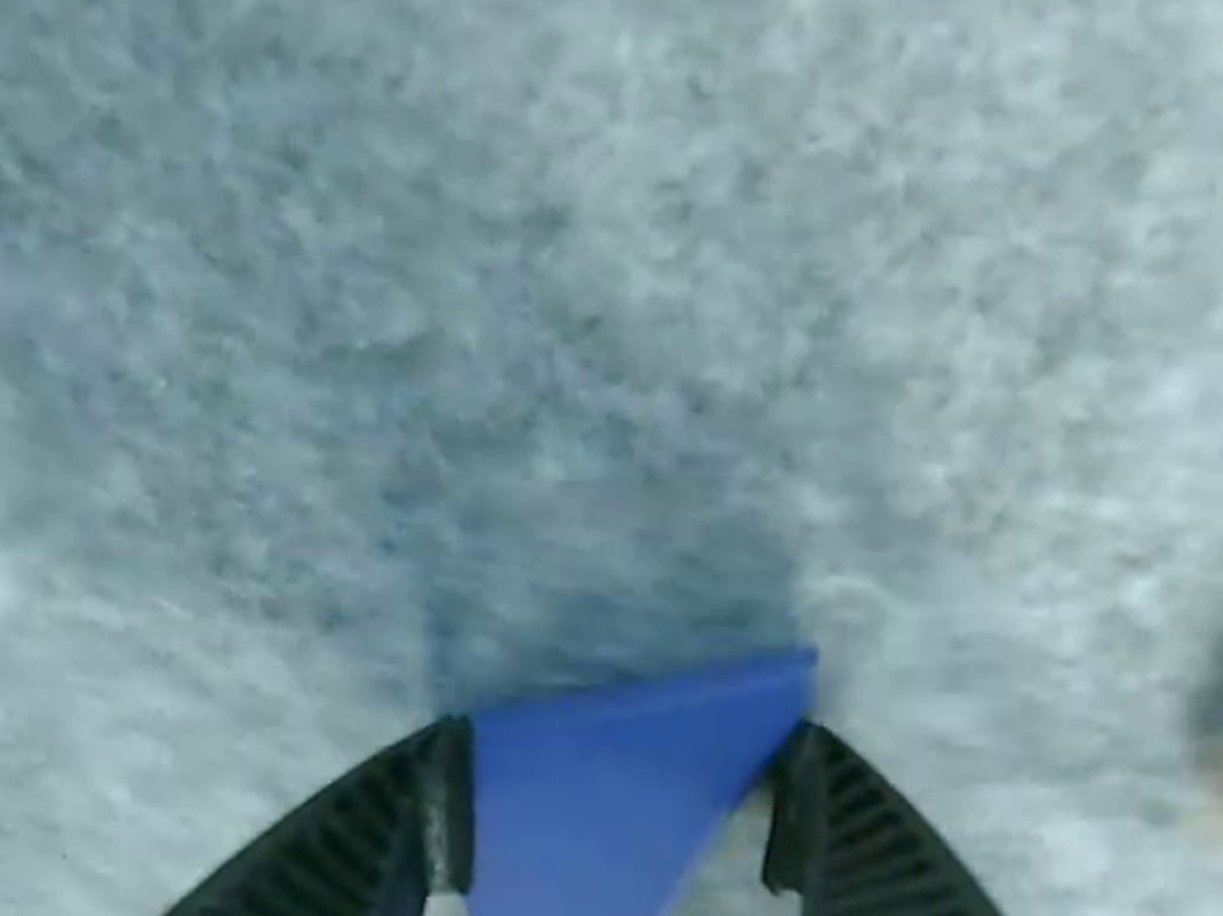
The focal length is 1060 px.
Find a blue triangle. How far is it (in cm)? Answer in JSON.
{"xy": [606, 787], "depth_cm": 11.0}
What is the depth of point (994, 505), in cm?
10.3
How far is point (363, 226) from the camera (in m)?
0.101
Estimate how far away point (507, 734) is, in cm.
11.1
